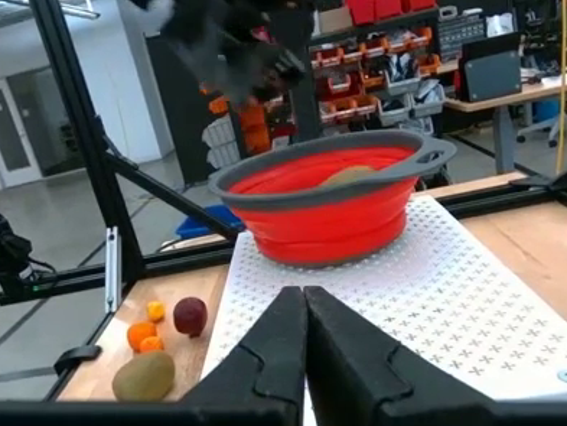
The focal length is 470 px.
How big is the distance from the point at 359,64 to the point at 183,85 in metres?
3.239

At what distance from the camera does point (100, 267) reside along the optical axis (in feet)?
2.938

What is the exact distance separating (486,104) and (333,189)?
224.8 centimetres

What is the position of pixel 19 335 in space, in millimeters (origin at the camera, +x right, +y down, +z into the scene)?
(-1694, 785, 2848)

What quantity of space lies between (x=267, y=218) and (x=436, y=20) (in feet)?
7.730

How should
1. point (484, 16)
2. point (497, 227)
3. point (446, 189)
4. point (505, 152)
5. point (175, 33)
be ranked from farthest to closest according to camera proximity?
1. point (484, 16)
2. point (505, 152)
3. point (446, 189)
4. point (497, 227)
5. point (175, 33)

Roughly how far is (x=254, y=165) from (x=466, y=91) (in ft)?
7.128

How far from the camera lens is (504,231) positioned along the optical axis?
711 millimetres

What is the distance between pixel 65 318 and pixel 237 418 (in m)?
3.351

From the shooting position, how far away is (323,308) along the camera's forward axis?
9.0cm

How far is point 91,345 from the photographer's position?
62.6cm

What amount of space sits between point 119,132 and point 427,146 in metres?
5.918

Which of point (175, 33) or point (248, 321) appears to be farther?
point (175, 33)

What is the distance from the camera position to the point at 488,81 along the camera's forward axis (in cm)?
233.6

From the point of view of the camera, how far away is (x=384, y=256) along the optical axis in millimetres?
397

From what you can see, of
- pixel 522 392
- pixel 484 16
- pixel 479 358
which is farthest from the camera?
pixel 484 16

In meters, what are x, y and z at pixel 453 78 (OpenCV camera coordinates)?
(0.932, -0.738, 2.641)

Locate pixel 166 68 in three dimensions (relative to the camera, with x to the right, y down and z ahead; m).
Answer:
(-1.322, -1.619, 5.209)

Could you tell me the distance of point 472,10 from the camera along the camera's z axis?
5042mm

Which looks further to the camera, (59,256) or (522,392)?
(59,256)

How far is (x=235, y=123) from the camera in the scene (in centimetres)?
303.7

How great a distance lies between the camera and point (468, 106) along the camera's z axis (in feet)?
7.702

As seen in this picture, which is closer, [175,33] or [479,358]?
[479,358]
